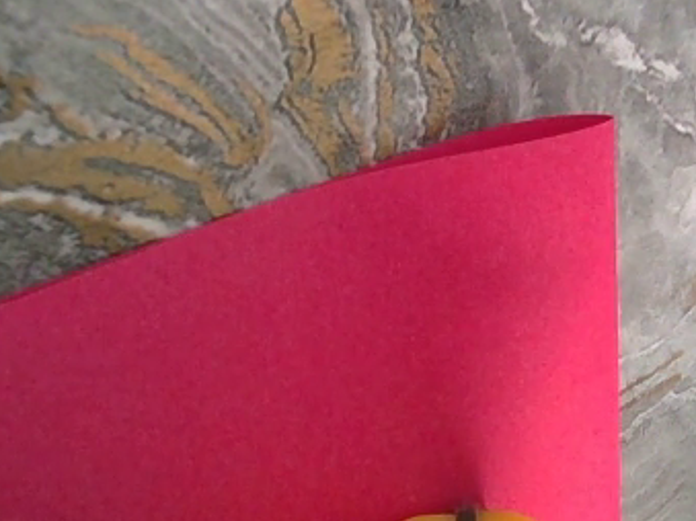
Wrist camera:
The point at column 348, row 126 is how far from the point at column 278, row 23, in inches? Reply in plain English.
Straight line: 0.4 inches.
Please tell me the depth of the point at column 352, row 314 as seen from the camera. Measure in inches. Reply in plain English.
It's roughly 3.0 inches from the lens.
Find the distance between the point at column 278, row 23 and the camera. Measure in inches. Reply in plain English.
Looks like 2.6 inches.
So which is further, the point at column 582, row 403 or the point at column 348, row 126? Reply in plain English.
The point at column 582, row 403 is further.
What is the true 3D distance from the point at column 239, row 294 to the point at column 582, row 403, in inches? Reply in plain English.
1.8 inches or so.
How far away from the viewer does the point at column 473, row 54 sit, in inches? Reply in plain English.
3.0 inches from the camera.
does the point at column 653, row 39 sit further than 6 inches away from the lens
No
